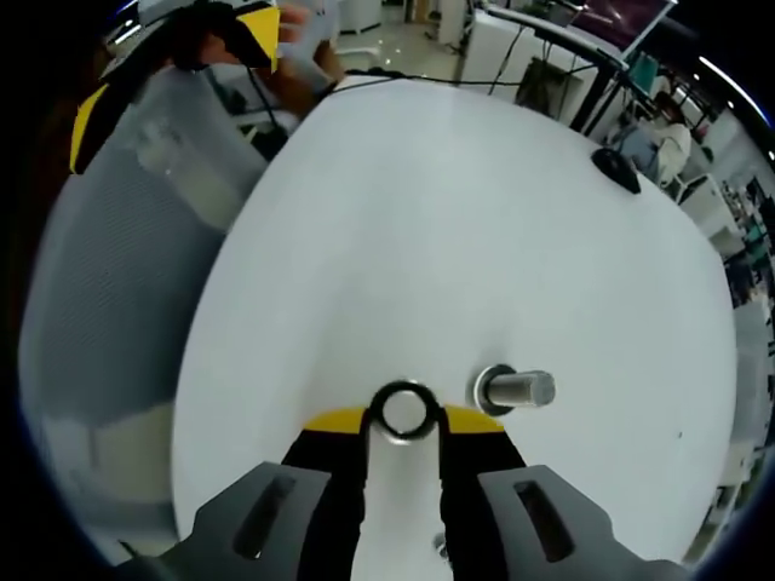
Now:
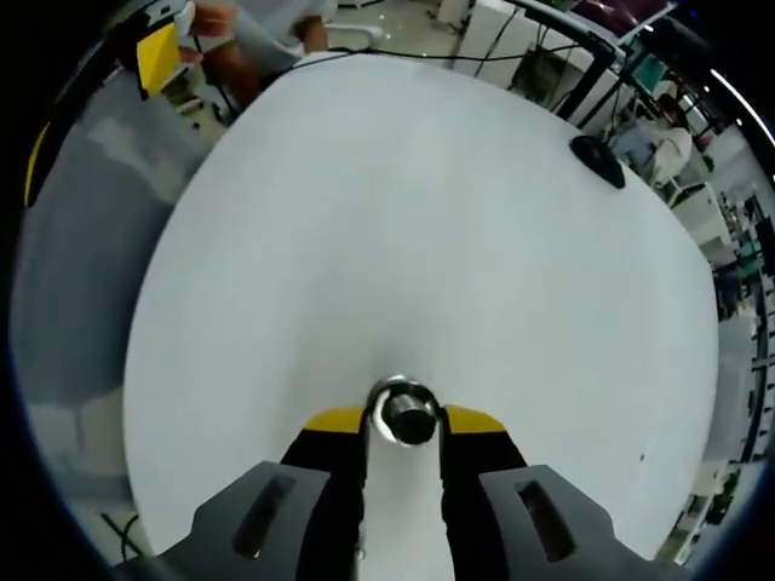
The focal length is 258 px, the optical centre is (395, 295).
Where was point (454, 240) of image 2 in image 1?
[512, 245]
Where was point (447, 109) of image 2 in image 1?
[482, 130]
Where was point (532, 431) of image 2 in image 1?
[591, 408]
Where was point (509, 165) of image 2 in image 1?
[542, 179]
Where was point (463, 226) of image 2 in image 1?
[517, 234]
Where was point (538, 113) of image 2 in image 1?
[557, 128]
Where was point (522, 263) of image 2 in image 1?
[566, 263]
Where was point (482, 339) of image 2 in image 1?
[546, 329]
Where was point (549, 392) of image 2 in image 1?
[600, 372]
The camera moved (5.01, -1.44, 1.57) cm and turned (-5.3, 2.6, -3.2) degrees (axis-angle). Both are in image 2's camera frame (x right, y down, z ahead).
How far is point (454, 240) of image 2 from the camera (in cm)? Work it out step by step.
Match in image 1: (512, 245)
Lens distortion: too large to triangulate
Depth by eye ≈ 18.7 cm
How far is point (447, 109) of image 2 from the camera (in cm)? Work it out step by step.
Match in image 1: (482, 130)
Lens distortion: too large to triangulate
Depth by eye ≈ 23.0 cm
